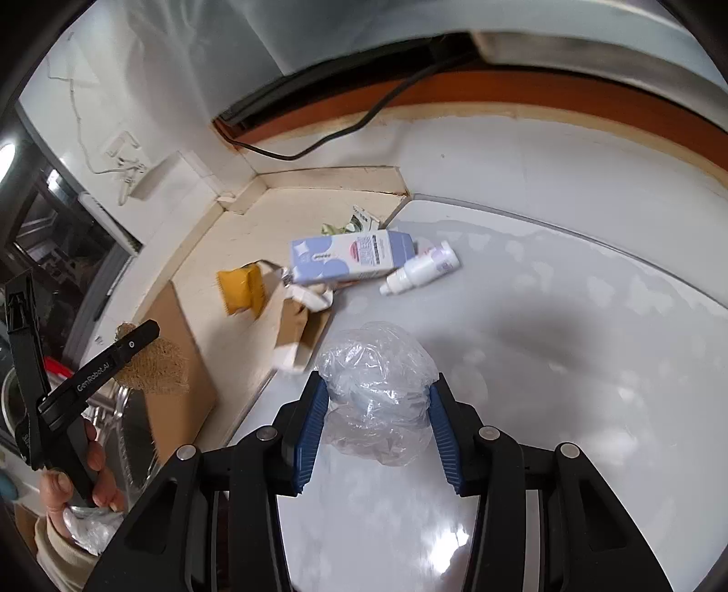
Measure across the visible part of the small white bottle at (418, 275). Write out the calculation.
Actual size ≈ 2.5 cm
Edges: (410, 259), (424, 285)
Size in the image = √((424 - 410)² + (285 - 259)²) = 30 px
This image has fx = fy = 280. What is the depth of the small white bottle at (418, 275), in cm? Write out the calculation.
Depth = focal length × actual size / size in the image = 280 × 2.5 / 30 = 23.3 cm
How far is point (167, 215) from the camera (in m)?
0.57
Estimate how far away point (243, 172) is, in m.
0.52
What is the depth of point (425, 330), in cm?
22.4
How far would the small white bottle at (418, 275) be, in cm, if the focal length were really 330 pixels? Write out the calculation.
Depth = focal length × actual size / size in the image = 330 × 2.5 / 30 = 27.5 cm
